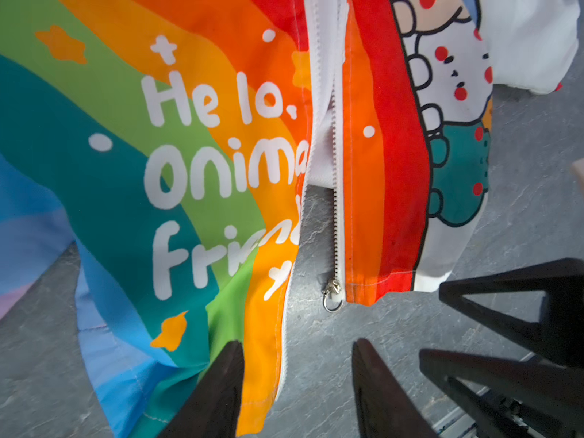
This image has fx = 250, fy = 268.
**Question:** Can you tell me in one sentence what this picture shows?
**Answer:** A colorful fabric item with a zipper, white lettering and cartoon artwork lies on a gray surface, with dark gripper fingers at the edge of the view.

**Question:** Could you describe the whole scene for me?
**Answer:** A brightly colored fabric item with rainbow-like bands, white lettering and cartoon drawings is spread on a gray surface. Its two sides are parted along a zipper, and a metal ring hangs at the end of one side. Black gripper parts reach in from the bottom and the right.

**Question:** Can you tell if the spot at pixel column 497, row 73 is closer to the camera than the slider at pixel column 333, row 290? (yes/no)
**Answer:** no

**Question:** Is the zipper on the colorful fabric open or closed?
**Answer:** The zipper is open, at least along its lower part.

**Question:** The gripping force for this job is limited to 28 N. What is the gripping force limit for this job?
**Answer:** The gripping force limit is 28 N.

